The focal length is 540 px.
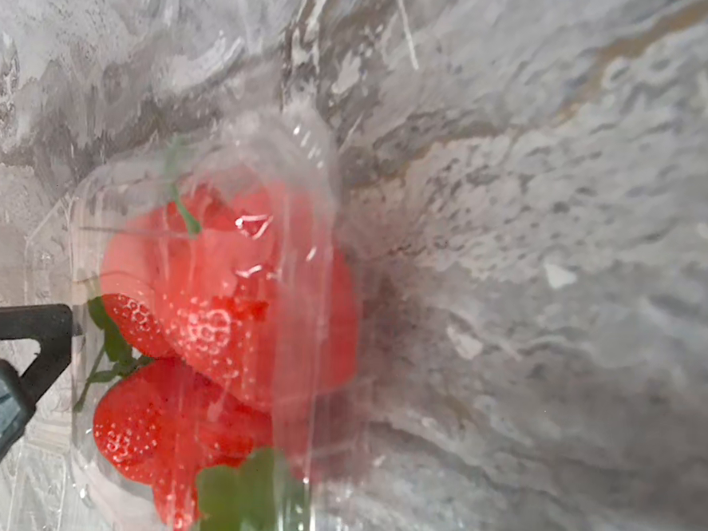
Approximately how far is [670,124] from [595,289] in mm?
23

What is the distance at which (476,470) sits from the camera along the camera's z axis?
0.11m

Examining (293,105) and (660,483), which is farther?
(293,105)

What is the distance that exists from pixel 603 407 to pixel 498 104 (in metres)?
0.05

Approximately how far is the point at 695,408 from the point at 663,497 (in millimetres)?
13

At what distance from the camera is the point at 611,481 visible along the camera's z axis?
0.10 meters

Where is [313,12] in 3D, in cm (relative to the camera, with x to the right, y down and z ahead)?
(-1.1, -5.5, 13.8)

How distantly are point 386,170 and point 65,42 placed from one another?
21.4 centimetres

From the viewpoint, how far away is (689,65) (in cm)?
9.3

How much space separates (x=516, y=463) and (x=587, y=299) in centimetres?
2.9

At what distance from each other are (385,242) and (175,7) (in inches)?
4.48

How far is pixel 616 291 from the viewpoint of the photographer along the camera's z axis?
3.87 inches

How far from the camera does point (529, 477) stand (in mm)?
106

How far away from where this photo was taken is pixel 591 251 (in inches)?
3.96

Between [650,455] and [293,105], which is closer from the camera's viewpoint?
[650,455]

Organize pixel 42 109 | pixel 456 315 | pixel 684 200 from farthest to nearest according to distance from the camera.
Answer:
pixel 42 109, pixel 456 315, pixel 684 200

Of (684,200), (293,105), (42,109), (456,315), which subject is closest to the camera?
(684,200)

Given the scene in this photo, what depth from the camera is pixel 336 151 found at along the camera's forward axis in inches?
5.28

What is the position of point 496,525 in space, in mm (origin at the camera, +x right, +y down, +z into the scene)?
(25, 46, 110)

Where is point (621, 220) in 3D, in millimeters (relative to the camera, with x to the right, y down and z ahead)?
(36, -5, 98)

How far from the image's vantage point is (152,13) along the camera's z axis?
19.0cm

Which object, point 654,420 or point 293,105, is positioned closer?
point 654,420

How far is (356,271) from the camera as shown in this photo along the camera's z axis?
5.17 inches
